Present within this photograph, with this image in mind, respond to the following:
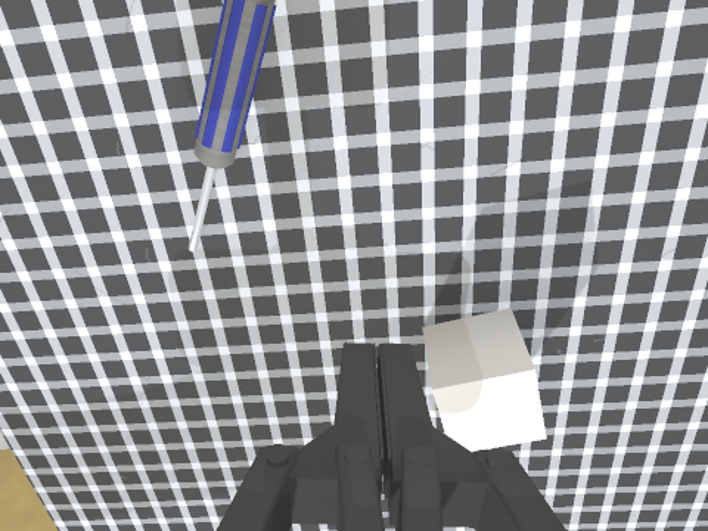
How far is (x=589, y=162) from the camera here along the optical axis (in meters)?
0.258

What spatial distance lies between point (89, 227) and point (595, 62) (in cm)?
24.0

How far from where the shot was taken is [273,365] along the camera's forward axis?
1.057 feet

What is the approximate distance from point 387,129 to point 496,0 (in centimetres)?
6.5

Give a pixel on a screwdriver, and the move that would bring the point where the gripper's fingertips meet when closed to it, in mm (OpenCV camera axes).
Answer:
[229,90], offset (-55, -94, 77)

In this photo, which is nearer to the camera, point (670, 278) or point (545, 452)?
point (670, 278)

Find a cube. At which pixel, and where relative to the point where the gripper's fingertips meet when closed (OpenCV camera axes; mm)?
(484, 381), offset (54, 28, 118)

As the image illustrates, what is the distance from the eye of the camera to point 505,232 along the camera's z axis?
0.908 ft

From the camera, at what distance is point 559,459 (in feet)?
1.187

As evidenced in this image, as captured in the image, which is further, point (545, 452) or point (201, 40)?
point (545, 452)

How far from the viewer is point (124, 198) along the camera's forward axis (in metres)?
0.267

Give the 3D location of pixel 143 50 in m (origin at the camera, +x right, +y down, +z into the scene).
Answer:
(-0.087, -0.089, 0.232)

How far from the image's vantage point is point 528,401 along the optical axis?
271mm

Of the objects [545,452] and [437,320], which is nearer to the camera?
[437,320]

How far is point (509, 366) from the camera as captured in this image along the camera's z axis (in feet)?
0.874

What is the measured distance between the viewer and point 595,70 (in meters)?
0.237

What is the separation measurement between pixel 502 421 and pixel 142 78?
0.226 m

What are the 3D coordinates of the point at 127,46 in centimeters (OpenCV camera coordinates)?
(-9.3, -9.0, 23.1)

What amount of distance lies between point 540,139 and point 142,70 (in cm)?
17.3
